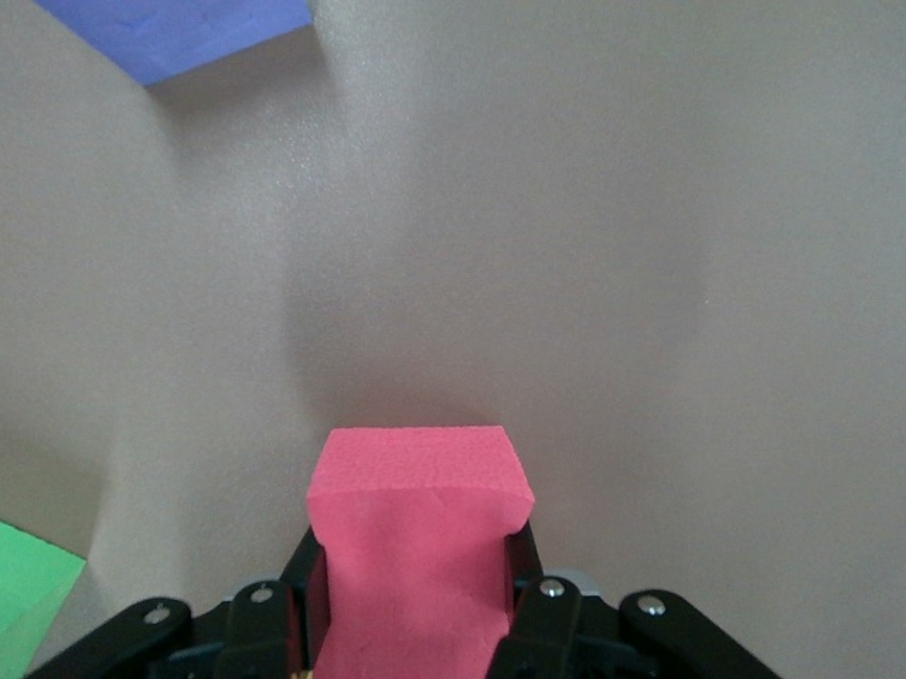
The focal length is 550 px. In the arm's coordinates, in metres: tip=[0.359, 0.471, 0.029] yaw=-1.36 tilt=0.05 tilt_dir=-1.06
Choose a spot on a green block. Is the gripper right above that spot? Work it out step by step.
Green block: pixel (38, 572)
Spot straight below the gripper: (420, 541)
Error right in the picture ≈ -0.120 m
Error up in the picture ≈ -0.013 m
Picture right, in the arm's axes = (cos(yaw), sin(yaw)) = (cos(-1.36), sin(-1.36)) = (0.209, -0.978)
Picture up, in the arm's axes = (-sin(yaw), cos(yaw)) = (0.978, 0.209)
Move = error right × picture right + error up × picture up = -0.120 × (0.209, -0.978) + (-0.013) × (0.978, 0.209) = (-0.038, 0.115) m
New position = tip + move = (0.359, 0.471) + (-0.038, 0.115) = (0.321, 0.586) m
Distance to move = √((-0.038)² + 0.115²) = 0.121 m
Lined up (within 0.02 m)? 0.121 ≥ 0.02, so no
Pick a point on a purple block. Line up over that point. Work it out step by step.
Purple block: pixel (156, 38)
Spot straight below the gripper: (420, 541)
Error right in the picture ≈ -0.074 m
Error up in the picture ≈ 0.148 m
Picture right, in the arm's axes = (cos(yaw), sin(yaw)) = (cos(-1.36), sin(-1.36)) = (0.209, -0.978)
Picture up, in the arm's axes = (-sin(yaw), cos(yaw)) = (0.978, 0.209)
Move = error right × picture right + error up × picture up = -0.074 × (0.209, -0.978) + 0.148 × (0.978, 0.209) = (0.129, 0.103) m
New position = tip + move = (0.359, 0.471) + (0.129, 0.103) = (0.488, 0.574) m
Distance to move = √(0.129² + 0.103²) = 0.165 m
Lined up before the move (within 0.02 m)? 0.165 ≥ 0.02, so no
